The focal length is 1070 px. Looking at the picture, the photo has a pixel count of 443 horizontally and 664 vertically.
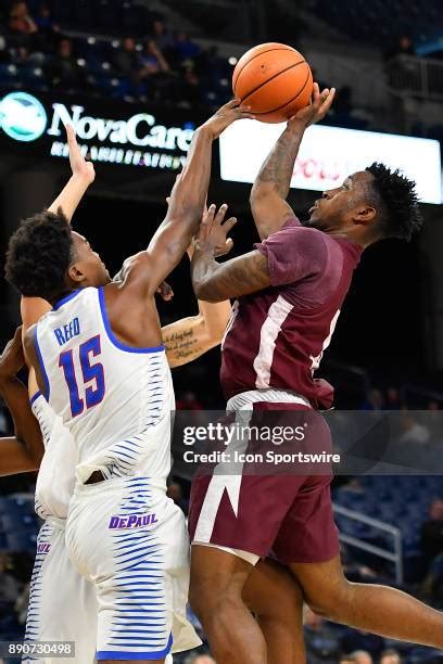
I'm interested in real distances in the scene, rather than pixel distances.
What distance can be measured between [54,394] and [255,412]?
0.74m

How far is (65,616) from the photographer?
386cm

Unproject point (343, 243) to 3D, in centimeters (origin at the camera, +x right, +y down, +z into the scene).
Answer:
(48, -35, 420)

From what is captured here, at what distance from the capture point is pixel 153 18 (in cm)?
1587

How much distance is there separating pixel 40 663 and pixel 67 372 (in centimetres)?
103

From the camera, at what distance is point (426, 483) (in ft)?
44.8

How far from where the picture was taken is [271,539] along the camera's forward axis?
3.86 meters

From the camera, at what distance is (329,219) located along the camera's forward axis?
14.0 ft

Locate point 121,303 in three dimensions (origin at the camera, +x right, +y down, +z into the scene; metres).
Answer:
(-0.35, -0.10, 3.77)

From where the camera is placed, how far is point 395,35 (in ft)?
62.1

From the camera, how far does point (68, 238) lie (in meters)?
3.92

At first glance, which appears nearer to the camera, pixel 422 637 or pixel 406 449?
pixel 422 637

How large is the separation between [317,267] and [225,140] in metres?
9.44

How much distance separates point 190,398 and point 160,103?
11.6 ft

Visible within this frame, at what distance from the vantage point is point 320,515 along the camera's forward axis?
4027 millimetres

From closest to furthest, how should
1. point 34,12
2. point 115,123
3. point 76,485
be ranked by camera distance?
point 76,485 → point 115,123 → point 34,12

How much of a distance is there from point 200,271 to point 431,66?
13.4 m

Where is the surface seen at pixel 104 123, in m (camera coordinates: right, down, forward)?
(-1.33, -2.39, 12.27)

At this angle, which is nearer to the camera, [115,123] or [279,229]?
[279,229]

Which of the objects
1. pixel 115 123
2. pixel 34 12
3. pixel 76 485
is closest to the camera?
pixel 76 485

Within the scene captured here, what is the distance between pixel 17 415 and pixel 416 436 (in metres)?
9.66

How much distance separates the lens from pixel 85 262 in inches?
157
